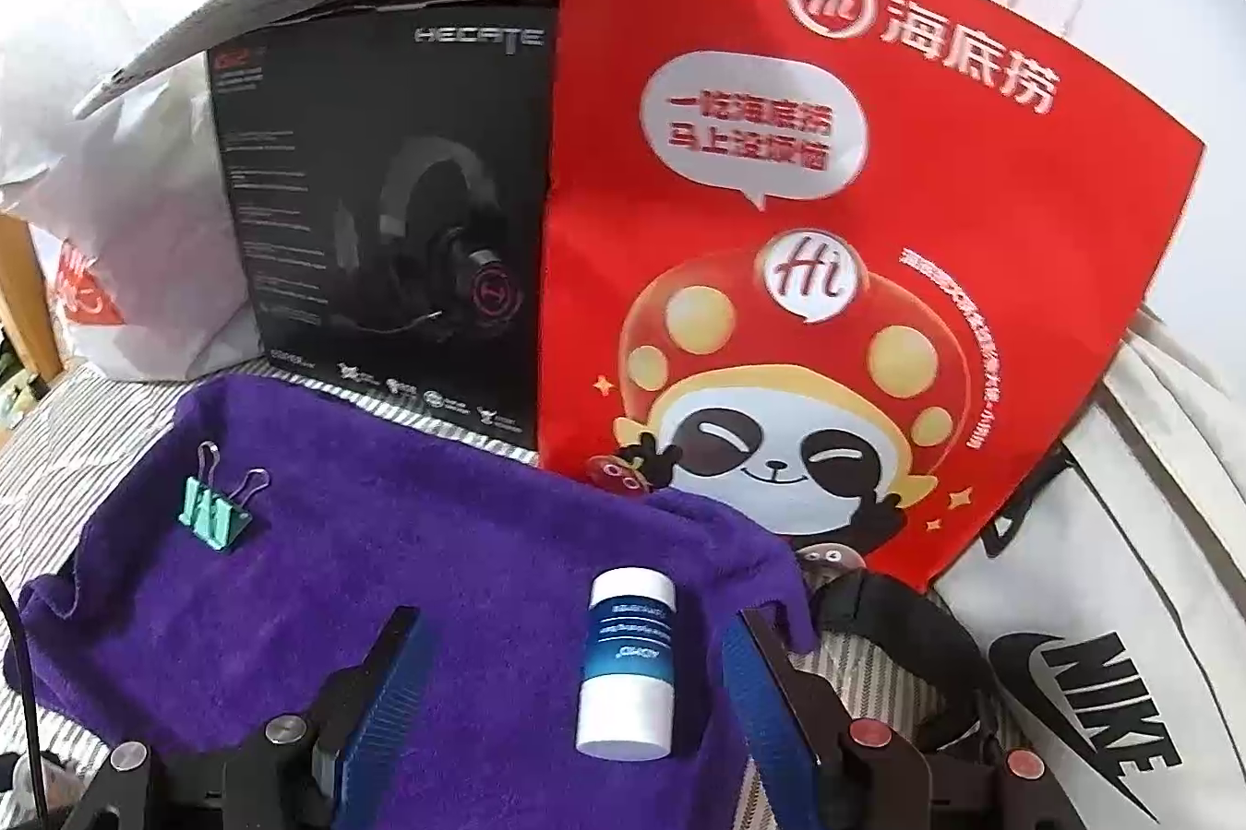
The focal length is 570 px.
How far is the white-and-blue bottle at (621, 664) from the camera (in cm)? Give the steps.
Physical span ≈ 3.5 cm
Edges: (583, 662), (674, 667)
Apparent span = √((674 - 583)² + (667 - 662)²) = 91 px
Depth = focal length × physical span / apparent span = 570 × 3.5 / 91 = 21.9 cm
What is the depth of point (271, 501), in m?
0.279
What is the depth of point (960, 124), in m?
0.123
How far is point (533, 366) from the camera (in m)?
0.277
